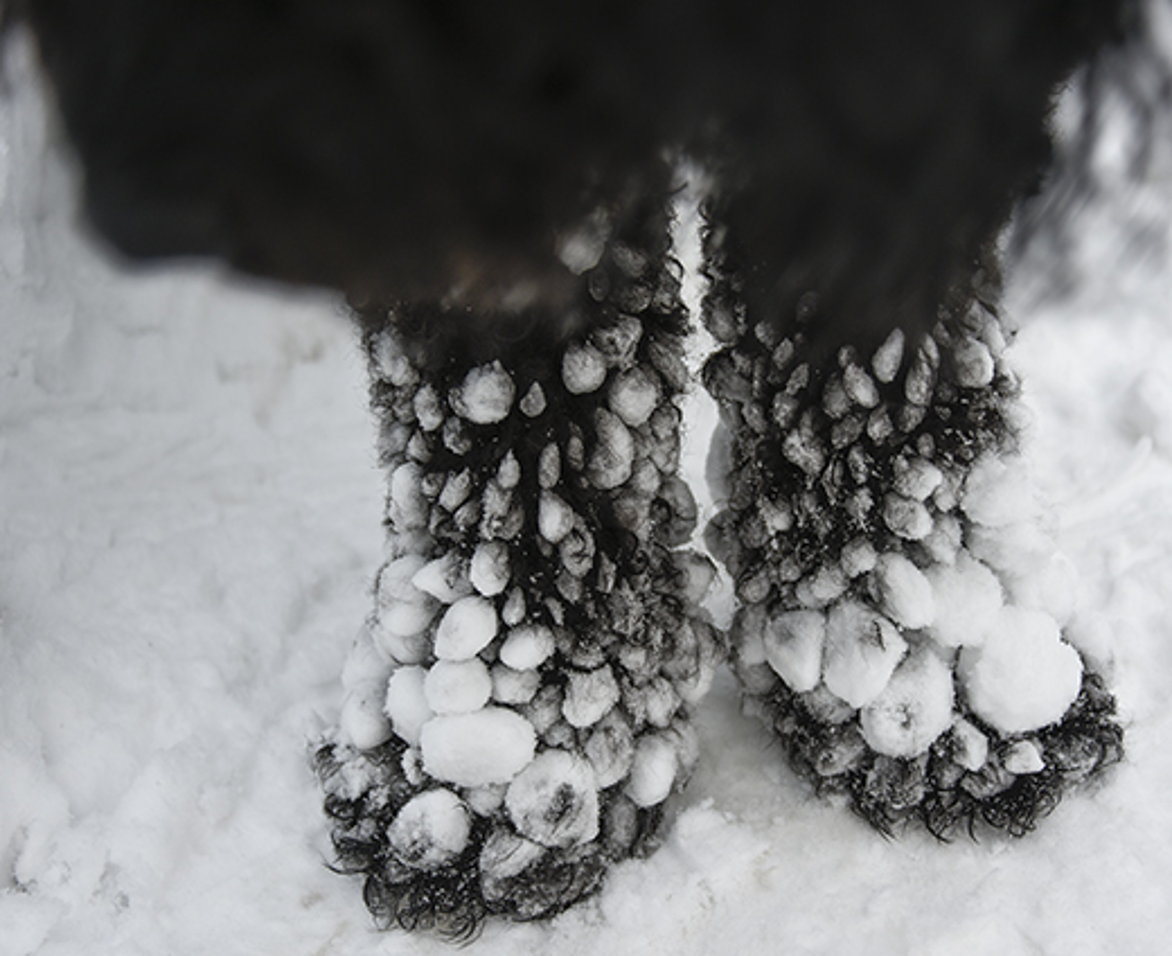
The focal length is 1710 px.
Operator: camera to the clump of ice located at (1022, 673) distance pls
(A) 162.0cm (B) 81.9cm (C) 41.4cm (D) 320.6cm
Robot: (C)
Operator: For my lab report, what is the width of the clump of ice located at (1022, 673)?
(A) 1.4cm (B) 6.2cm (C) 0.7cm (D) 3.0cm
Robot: (D)
